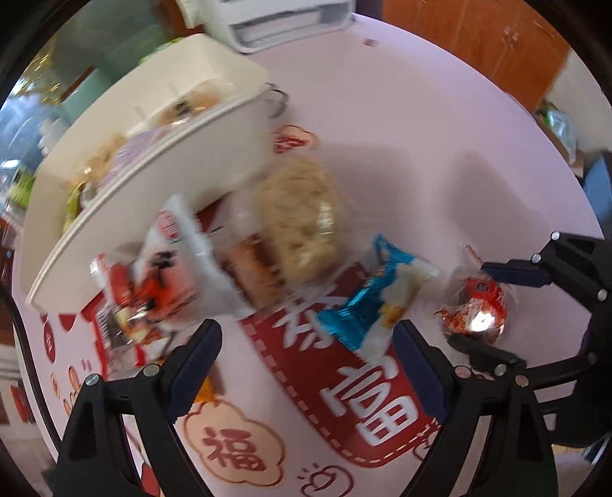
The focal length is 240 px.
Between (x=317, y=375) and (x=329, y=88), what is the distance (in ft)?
0.948

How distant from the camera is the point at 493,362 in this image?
3.40 inches

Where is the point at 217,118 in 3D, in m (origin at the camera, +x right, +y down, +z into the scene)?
(-0.051, -0.081, 0.112)

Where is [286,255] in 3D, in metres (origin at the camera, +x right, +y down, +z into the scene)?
(-0.011, -0.002, 0.144)

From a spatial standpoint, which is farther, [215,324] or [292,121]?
[292,121]

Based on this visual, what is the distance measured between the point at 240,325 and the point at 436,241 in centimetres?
16.1

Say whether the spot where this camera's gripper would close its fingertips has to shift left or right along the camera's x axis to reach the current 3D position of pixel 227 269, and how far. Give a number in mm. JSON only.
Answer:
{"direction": "left", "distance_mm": 51}

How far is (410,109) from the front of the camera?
205mm

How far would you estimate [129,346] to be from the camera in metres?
0.148

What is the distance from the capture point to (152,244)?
0.123m

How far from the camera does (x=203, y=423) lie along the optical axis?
14.0cm

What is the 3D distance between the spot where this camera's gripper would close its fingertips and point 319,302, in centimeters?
3.1

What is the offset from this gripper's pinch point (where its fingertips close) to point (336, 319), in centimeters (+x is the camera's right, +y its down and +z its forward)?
(2.0, 0.2, 1.0)

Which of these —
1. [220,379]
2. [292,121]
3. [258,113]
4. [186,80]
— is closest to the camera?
[258,113]

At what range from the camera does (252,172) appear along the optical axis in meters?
0.181

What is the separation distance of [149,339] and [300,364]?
10.5 cm

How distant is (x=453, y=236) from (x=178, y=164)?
20.9 cm

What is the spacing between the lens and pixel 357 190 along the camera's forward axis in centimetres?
18.0

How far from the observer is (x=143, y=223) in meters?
0.149

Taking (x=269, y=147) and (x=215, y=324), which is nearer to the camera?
(x=215, y=324)

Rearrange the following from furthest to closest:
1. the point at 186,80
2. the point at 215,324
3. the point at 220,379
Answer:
the point at 186,80 → the point at 220,379 → the point at 215,324

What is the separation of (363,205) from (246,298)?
112 mm

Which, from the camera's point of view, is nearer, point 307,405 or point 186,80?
point 307,405

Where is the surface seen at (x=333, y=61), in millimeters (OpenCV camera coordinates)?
(40, -277, 242)

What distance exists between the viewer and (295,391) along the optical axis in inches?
5.66

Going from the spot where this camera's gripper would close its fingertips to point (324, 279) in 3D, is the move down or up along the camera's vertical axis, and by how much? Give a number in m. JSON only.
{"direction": "up", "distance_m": 0.023}

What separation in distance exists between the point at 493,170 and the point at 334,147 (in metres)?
0.175
